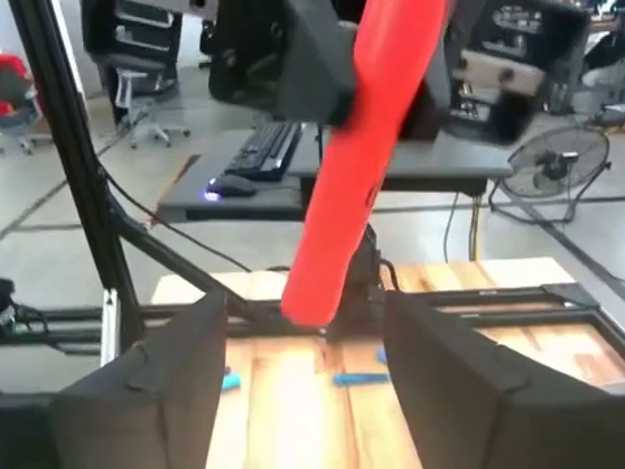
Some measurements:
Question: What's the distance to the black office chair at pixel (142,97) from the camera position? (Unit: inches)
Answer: Maybe 212 inches.

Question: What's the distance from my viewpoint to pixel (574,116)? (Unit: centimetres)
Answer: 454 centimetres.

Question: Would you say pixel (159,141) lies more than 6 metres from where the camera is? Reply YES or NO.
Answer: NO

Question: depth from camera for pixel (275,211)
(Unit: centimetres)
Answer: I'd say 100 centimetres.

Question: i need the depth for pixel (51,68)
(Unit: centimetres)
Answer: Roughly 46 centimetres from the viewpoint.

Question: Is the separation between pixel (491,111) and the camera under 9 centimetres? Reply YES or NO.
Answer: NO

